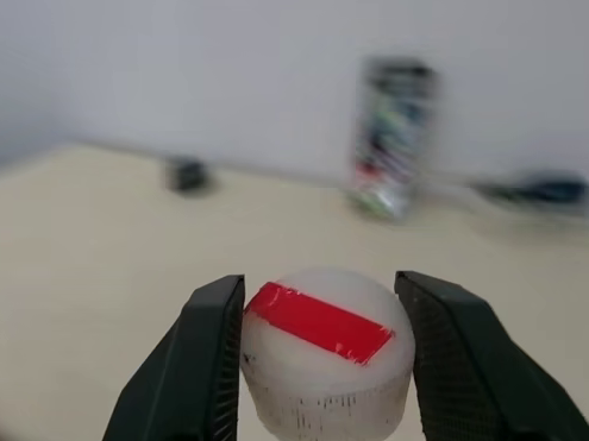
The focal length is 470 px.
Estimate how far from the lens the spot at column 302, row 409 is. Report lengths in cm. approx. 7.9 cm
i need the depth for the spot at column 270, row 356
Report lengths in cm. approx. 8.2 cm
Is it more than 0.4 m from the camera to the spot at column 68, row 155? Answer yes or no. yes
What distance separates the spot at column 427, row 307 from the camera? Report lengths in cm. approx. 8.5 cm
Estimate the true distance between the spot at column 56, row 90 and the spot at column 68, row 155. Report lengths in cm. approx. 11.4 cm
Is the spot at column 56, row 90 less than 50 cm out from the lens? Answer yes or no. no
